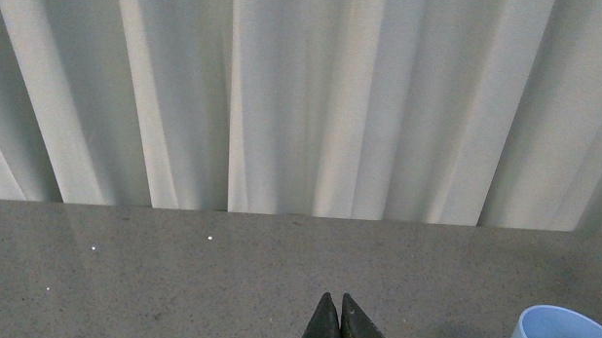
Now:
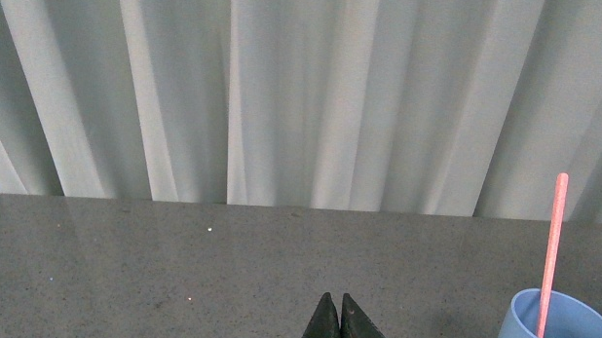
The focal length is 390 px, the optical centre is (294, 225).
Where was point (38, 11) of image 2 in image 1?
[37, 16]
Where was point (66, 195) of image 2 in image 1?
[65, 201]
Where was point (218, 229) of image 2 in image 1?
[219, 238]
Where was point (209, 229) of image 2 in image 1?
[210, 237]
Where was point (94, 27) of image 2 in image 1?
[94, 33]
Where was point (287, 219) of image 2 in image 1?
[289, 227]
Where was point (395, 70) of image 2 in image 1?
[400, 78]
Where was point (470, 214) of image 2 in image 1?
[474, 224]
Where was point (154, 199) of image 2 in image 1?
[154, 206]
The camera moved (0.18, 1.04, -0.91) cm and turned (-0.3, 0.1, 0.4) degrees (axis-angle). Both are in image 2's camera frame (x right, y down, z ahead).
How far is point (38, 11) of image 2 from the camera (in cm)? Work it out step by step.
Same point in image 1: (37, 16)
Lens distortion: small
Corrected for the turn = (37, 16) rotated by (0.3, -0.1, -0.4) degrees = (34, 15)
Parallax in x = 34 − 38 = -4 px, too small to triangulate
Depth by eye ≈ 49.8 cm
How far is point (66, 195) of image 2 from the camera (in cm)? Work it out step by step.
Same point in image 1: (65, 201)
Lens distortion: small
Corrected for the turn = (65, 201) rotated by (0.3, -0.1, -0.4) degrees = (64, 201)
Parallax in y = 201 − 195 = 6 px, too small to triangulate
Depth by eye ≈ 68.1 cm
